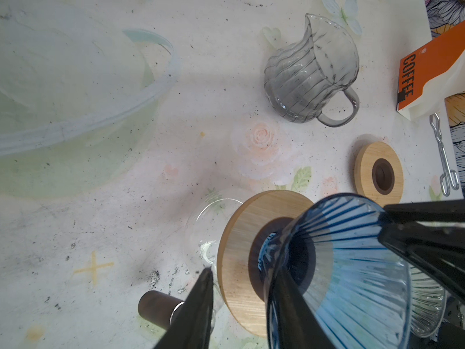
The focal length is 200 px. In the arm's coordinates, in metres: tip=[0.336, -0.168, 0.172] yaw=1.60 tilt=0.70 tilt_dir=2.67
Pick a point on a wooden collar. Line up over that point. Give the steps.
Wooden collar: at (244, 241)
Where the gripper would land: (220, 257)
Error right in the image ≈ 0.018 m
Error up in the image ≈ 0.007 m
Image right, in the arm's axes = (cos(yaw), sin(yaw)) = (cos(1.60), sin(1.60)) = (-0.029, 1.000)
Image up, in the arm's axes = (-sin(yaw), cos(yaw)) = (-1.000, -0.029)
Move = error right * image right + error up * image up = 0.018 * (-0.029, 1.000) + 0.007 * (-1.000, -0.029) = (-0.008, 0.018) m
New position = tip + move = (0.336, -0.168) + (-0.008, 0.018) = (0.328, -0.150) m
Length of the move = sqrt((-0.008)^2 + 0.018^2) = 0.01970 m
Lined up already (within 0.02 m)? 0.01970 < 0.02, so yes
